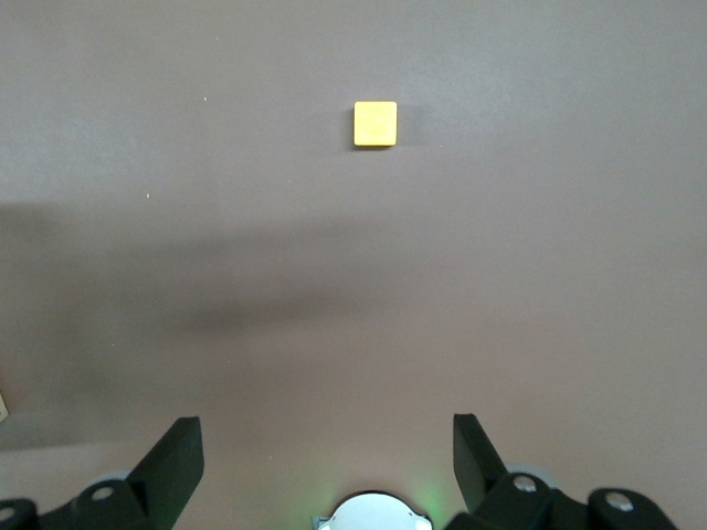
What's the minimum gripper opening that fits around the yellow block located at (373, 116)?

Maybe 1.9 inches.

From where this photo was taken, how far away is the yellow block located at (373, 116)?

It's about 19.9 inches away.

